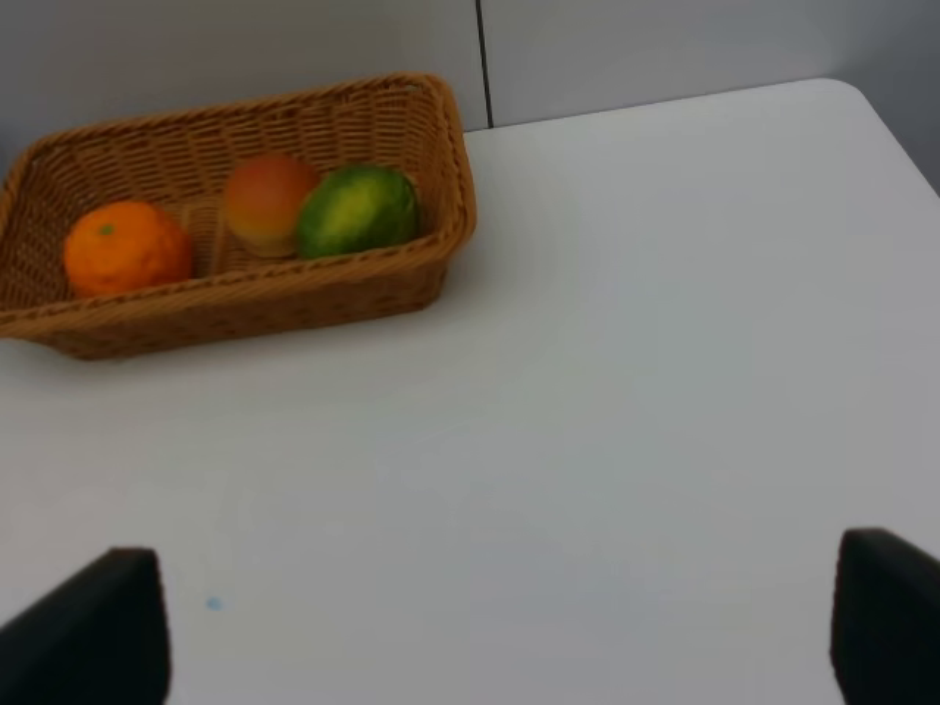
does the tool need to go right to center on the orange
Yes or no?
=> No
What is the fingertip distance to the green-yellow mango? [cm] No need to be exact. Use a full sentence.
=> Measured from the fingertips, the green-yellow mango is 41 cm away.
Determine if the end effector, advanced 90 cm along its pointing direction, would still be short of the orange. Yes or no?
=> No
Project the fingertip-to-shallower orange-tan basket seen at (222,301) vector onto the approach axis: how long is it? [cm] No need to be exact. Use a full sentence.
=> Looking down the gripper's axis, the fingertips are behind the shallower orange-tan basket by 35 cm.
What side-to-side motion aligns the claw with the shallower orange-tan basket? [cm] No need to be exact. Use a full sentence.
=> For the fingers to line up with the shallower orange-tan basket, the hand should shift 14 cm to the left.
